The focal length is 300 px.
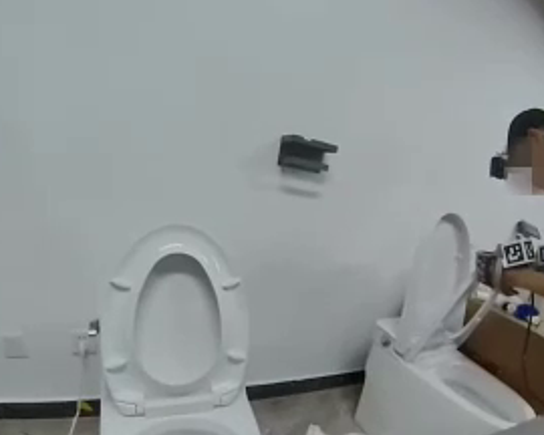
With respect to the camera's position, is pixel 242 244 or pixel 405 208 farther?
pixel 405 208

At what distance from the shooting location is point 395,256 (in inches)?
52.89

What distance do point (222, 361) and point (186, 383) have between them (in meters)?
0.105

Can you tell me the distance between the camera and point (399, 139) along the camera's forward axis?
4.059ft

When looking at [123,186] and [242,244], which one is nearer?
[123,186]

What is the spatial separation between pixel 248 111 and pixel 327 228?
508mm

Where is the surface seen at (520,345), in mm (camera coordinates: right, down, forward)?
(986, 430, 933)

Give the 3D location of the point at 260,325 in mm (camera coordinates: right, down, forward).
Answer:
(-40, 420, 1136)

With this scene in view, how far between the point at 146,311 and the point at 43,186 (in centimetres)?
50.3

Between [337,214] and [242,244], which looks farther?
[337,214]

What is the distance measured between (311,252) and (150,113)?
2.403ft

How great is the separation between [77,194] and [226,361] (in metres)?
0.648

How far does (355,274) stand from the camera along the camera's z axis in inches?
50.02

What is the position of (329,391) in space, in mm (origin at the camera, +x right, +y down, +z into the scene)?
(302, 846, 1320)

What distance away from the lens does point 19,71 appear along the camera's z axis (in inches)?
27.35

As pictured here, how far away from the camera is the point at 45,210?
0.779m

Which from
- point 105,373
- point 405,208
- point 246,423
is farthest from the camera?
point 405,208

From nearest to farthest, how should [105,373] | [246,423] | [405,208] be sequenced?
[105,373], [246,423], [405,208]

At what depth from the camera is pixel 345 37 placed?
1.067 metres

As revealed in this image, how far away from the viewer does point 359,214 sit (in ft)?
4.008

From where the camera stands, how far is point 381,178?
1.232m

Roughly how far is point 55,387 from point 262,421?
2.771 ft

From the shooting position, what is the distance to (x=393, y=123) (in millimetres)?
1210
